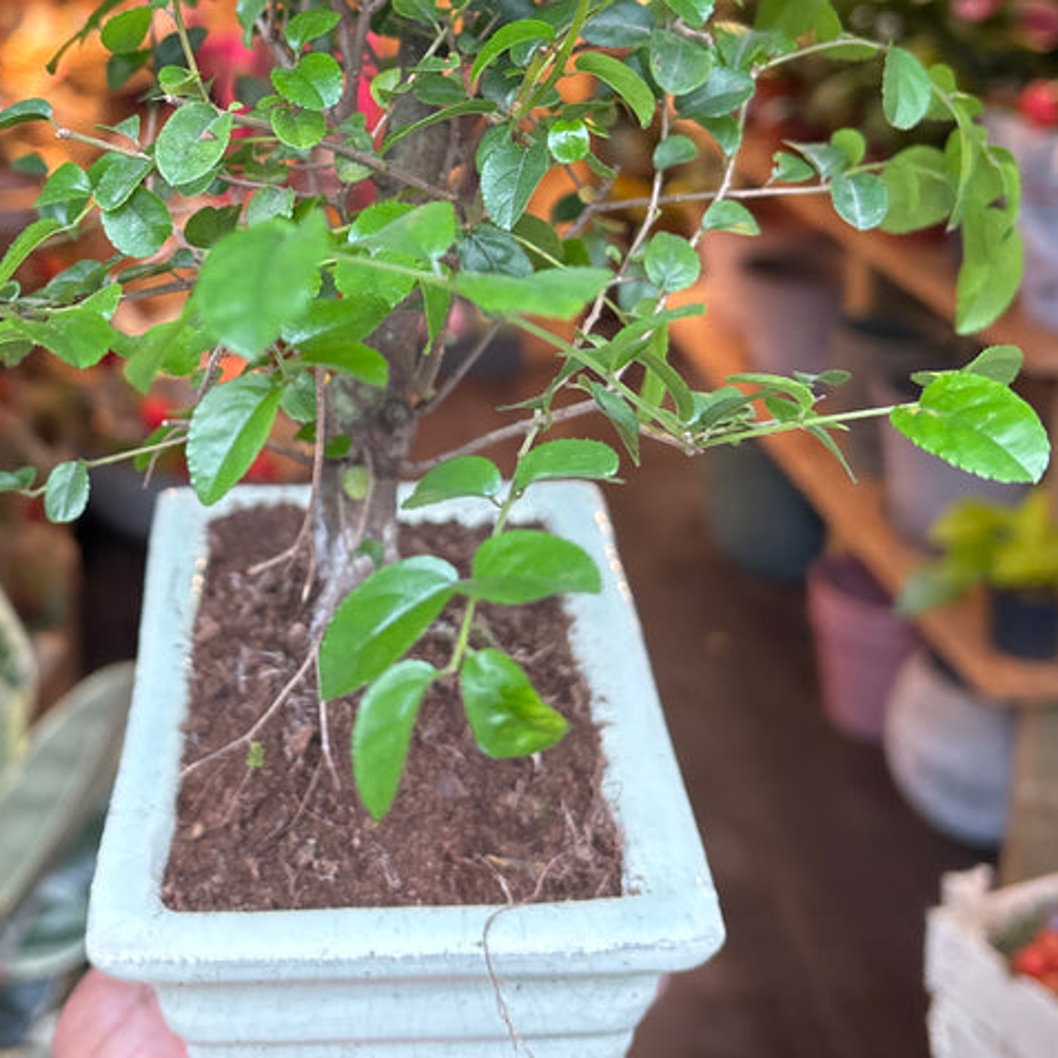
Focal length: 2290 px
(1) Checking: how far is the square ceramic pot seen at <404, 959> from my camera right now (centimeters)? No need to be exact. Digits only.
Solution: 47
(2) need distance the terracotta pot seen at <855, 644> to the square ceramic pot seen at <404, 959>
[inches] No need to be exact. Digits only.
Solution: 39
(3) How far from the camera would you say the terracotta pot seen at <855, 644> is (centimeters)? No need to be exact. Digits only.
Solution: 141
